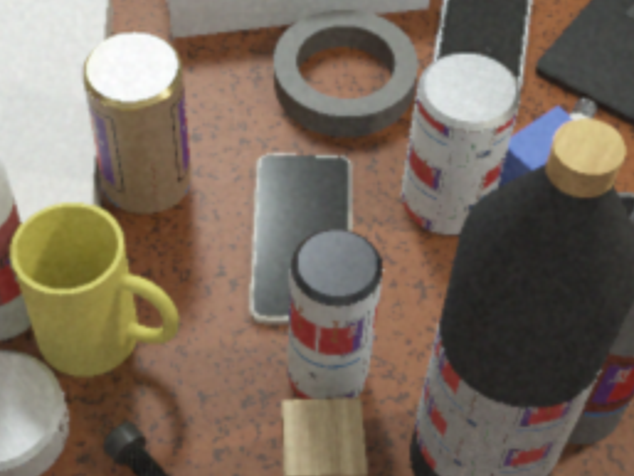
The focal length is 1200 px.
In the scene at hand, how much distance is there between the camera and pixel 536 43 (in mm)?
980

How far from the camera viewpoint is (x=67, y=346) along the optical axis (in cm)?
75.9

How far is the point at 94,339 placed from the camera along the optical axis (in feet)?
2.482

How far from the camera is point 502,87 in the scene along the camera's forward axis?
0.787 metres

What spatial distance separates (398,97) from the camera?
35.81 inches

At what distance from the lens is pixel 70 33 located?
92.2 centimetres

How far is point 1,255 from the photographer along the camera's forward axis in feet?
2.415

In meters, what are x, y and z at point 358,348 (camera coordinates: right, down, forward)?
(0.025, 0.067, 0.728)

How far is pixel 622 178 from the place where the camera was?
2.963 feet

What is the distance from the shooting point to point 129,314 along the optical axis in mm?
775

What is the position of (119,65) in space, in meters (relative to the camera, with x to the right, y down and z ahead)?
(-0.129, -0.113, 0.787)
